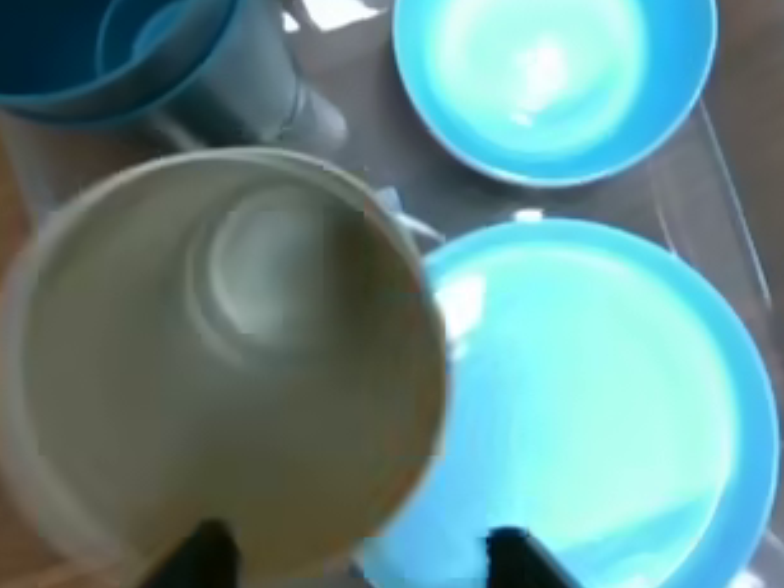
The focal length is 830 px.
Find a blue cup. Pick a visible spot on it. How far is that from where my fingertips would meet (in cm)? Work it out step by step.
Where the fingertips would meet: at (360, 557), depth: about 9.5 cm
Blue cup: at (553, 16), depth: about 33.3 cm
Ahead = object depth - fingertip depth = 33.3 - 9.5 = 23.8 cm
Right of the fingertips: about 7.6 cm
Down from the fingertips: about -13.4 cm
Distance = sqrt(ahead^2 + right^2 + down^2) = sqrt(23.8^2 + 7.6^2 + (-13.4)^2) = 28.4 cm
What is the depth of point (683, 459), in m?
0.360
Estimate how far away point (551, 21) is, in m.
0.333
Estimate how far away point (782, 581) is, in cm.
37.5
